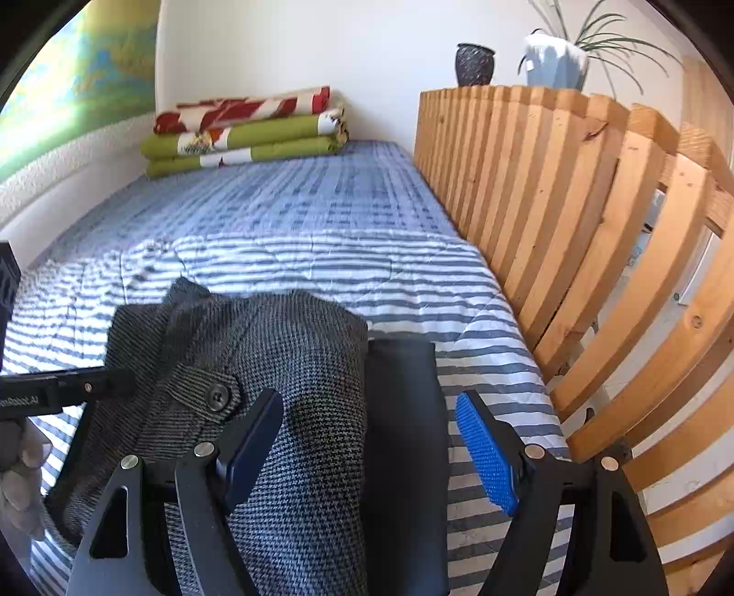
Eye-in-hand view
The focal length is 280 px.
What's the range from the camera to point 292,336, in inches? Depth: 6.4 inches.
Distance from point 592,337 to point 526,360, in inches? It's about 3.0 inches.
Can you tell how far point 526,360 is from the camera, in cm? Its depth is about 25.6 centimetres.
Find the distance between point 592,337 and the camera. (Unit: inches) 7.8 inches.
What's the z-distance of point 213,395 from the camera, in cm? Depth: 13.8 centimetres.
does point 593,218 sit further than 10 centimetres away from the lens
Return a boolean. true
